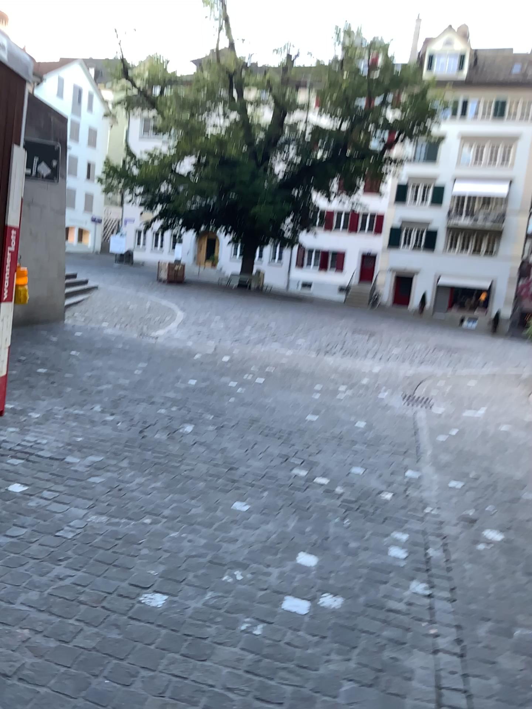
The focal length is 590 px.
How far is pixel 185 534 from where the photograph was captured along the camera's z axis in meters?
2.89

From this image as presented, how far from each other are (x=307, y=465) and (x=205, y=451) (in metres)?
0.74

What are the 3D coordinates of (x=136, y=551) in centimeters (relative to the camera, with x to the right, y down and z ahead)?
(-58, 92, 265)

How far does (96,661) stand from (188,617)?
0.41 meters

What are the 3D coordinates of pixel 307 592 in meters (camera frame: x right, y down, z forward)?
(0.18, 1.06, 2.54)

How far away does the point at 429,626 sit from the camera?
95.7 inches

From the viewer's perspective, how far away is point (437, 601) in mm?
2639

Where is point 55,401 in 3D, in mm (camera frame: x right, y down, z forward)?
(-1703, 446, 4801)

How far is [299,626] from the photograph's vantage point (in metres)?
2.28

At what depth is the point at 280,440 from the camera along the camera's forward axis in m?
4.67

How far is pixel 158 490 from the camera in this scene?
339 cm

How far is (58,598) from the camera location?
2225 millimetres

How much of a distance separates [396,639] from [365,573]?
505mm

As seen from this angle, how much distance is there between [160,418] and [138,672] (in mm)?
2889

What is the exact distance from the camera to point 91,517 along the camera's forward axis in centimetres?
292

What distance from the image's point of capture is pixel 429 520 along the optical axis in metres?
3.55

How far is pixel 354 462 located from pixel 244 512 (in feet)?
4.72
